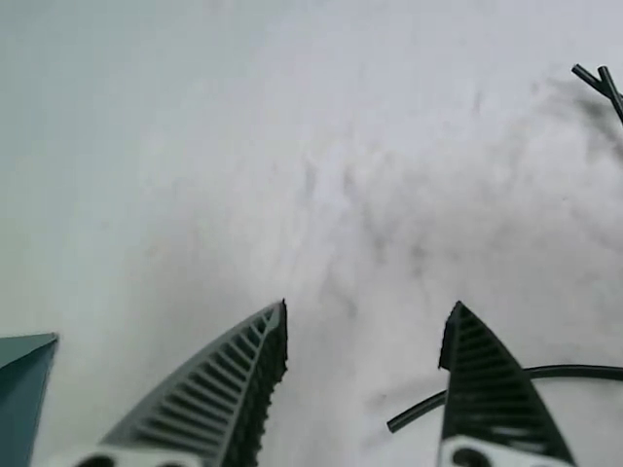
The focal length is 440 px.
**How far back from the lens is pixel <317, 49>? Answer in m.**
Depth: 0.270 m.

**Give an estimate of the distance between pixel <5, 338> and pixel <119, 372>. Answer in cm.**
Approximately 7.7 cm.

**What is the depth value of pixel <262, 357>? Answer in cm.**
It's 10.4 cm away.

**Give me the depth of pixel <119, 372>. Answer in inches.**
8.3 in.

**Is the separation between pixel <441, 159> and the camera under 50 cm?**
yes

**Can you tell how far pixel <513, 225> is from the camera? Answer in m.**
Looks like 0.192 m.

